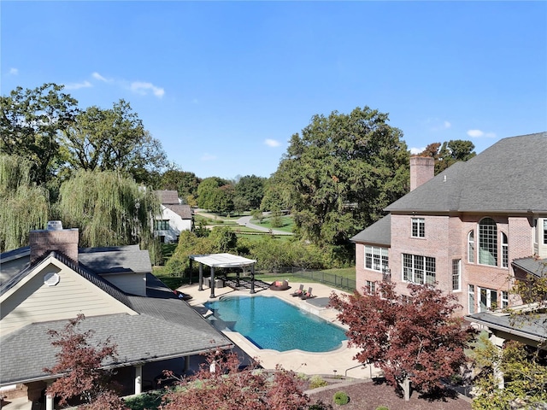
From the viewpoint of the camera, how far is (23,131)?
3534 cm

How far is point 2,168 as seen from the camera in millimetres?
25609

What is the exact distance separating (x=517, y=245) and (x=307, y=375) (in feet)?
39.3

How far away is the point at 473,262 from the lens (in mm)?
20406

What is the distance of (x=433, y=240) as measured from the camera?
2130cm

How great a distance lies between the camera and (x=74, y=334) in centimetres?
1049

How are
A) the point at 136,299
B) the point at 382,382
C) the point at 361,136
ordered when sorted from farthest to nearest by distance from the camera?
the point at 361,136 → the point at 136,299 → the point at 382,382

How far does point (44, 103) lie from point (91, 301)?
30.9m

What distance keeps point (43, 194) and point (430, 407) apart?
2698 centimetres

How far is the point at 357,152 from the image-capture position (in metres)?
41.1

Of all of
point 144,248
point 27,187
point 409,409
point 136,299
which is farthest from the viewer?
point 144,248

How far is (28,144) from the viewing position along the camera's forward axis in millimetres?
35094

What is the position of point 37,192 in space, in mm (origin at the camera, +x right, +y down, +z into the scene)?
(-16357, -858, 25922)

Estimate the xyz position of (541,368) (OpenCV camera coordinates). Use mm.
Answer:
(5112, 3122, 7145)

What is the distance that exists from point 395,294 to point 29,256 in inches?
613

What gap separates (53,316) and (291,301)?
56.4 feet

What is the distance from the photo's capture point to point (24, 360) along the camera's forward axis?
1023cm

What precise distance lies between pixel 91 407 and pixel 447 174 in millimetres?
22038

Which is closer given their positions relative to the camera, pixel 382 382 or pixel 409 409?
pixel 409 409

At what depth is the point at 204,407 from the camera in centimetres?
688

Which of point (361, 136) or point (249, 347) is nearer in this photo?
point (249, 347)

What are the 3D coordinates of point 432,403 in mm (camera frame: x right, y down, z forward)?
(4585, 5716, 10773)

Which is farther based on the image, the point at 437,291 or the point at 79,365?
the point at 437,291
